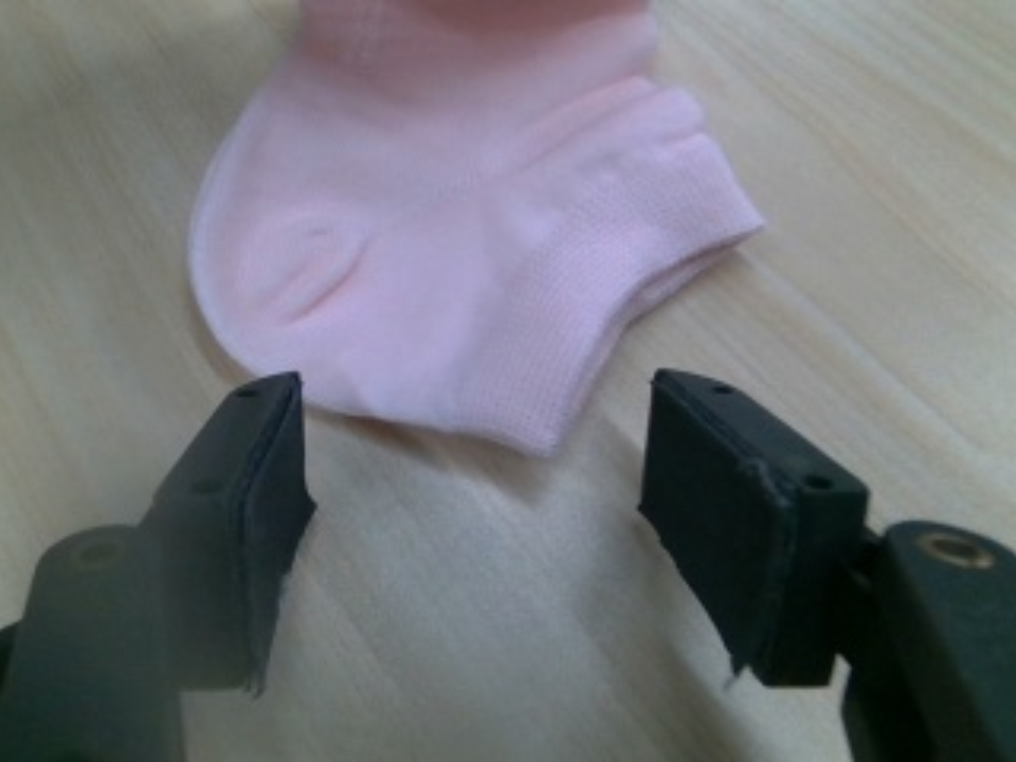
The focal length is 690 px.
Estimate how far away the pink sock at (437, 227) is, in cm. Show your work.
Actual size ≈ 10.7 cm
Edges: (195, 227), (757, 227)
Size in the image = 757 - 195 = 562 px
Distance = focal length · actual size / size in the image = 690 · 10.7 / 562 = 13.1 cm
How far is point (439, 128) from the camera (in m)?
0.14
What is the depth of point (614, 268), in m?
0.12
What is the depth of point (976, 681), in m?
0.04
